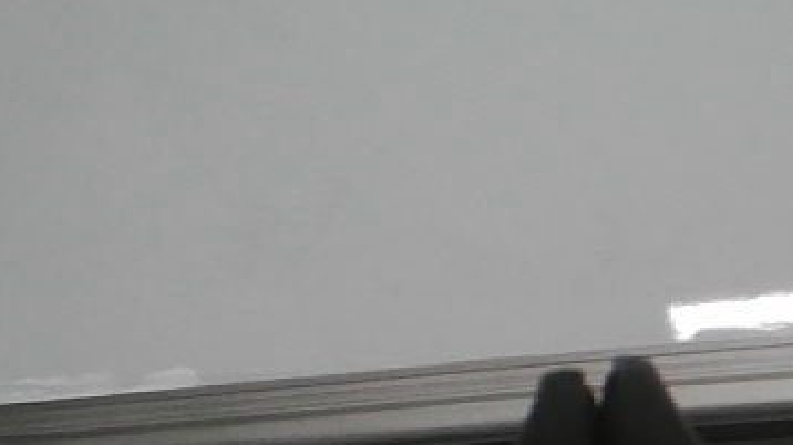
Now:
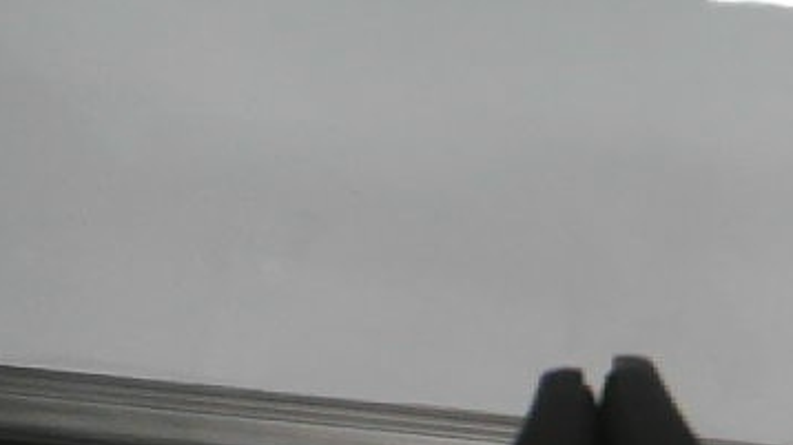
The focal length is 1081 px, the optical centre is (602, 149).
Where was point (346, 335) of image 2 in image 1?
[384, 298]
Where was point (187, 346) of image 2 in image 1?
[222, 342]
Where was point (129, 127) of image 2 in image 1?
[161, 125]
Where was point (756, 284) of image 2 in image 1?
out of view
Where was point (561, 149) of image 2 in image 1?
[577, 60]
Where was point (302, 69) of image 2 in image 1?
[321, 36]
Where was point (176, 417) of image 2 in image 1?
[211, 420]
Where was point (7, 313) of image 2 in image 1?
[41, 341]
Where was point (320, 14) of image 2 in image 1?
out of view
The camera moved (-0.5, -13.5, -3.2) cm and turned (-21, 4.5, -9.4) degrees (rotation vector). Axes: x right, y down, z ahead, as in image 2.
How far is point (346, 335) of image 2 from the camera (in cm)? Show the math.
Match in image 1: (384, 298)
Lens distortion: small
Corrected for the turn = (384, 298) rotated by (21, -4.5, 9.4) degrees = (298, -150)
Parallax in y = -150 − 335 = -485 px
Pixels from centre = -150 − 149 = -299 px
Depth = (focal length × move down − pixels from centre × move ahead) / parallax = (1081 × (-13.5) − (-299) × (-3.2)) / (-485) = (-14593.5 − 956.8) / (-485) = -15550.3 / (-485) = 32.1 cm
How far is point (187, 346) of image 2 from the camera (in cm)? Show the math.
Match in image 1: (222, 342)
Lens distortion: small
Corrected for the turn = (222, 342) rotated by (21, -4.5, 9.4) degrees = (123, -133)
Parallax in y = -133 − 346 = -479 px
Pixels from centre = -133 − 149 = -282 px
Depth = (focal length × move down − pixels from centre × move ahead) / parallax = (1081 × (-13.5) − (-282) × (-3.2)) / (-479) = (-14593.5 − 902.4) / (-479) = -15495.9 / (-479) = 32.4 cm
